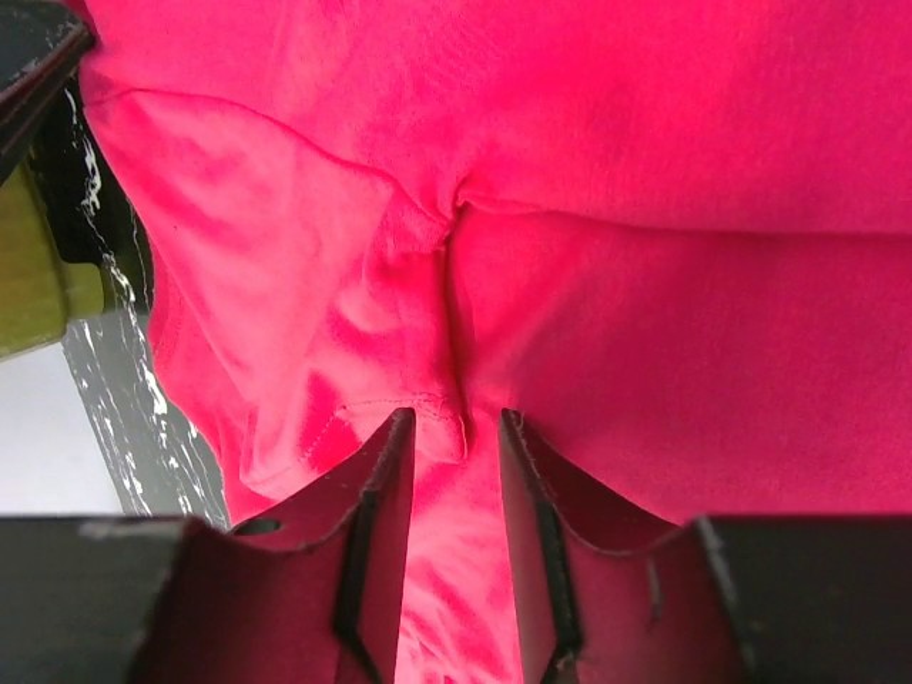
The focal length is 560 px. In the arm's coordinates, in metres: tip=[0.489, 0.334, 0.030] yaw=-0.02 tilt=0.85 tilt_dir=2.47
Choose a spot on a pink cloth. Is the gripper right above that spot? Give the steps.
Pink cloth: at (619, 221)
Where the gripper would land: (478, 407)
Gap right in the image ≈ 0.038 m
Gap up in the image ≈ 0.056 m
Image right, in the arm's axes = (cos(yaw), sin(yaw)) = (cos(-0.02), sin(-0.02)) = (1.000, -0.020)
Image up, in the arm's axes = (-sin(yaw), cos(yaw)) = (0.020, 1.000)
Move = gap right × image right + gap up × image up = 0.038 × (1.000, -0.020) + 0.056 × (0.020, 1.000) = (0.039, 0.055) m
New position = tip + move = (0.489, 0.334) + (0.039, 0.055) = (0.528, 0.389) m
Distance to move = √(0.039² + 0.055²) = 0.067 m
Lined up (within 0.02 m)? 0.067 ≥ 0.02, so no
